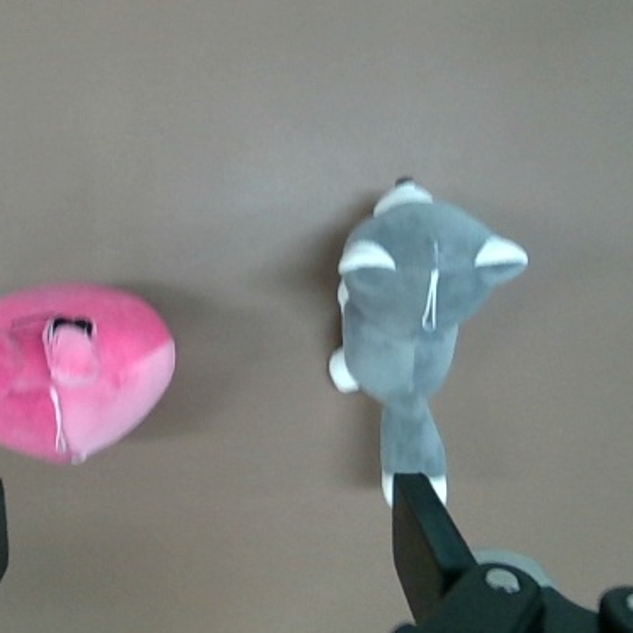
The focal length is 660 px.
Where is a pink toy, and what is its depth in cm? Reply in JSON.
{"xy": [56, 369], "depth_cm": 45.3}
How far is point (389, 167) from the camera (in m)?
0.638
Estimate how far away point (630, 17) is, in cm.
63.7
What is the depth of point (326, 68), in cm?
63.4
